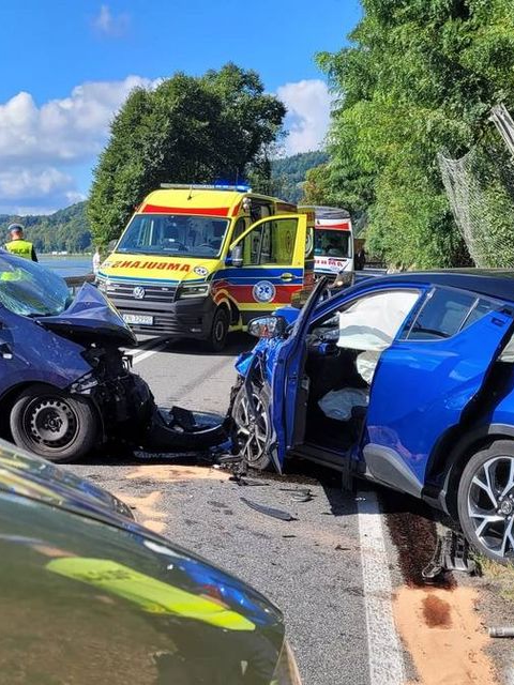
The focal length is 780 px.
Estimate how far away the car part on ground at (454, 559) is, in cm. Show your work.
Opposite edges: (421, 571), (481, 571)
Physical size ≈ 32.4 cm
Size in the image = 481 − 421 = 60 px
Depth = focal length × physical size ÷ size in the image = 780 × 32.4 ÷ 60 = 421.2 cm
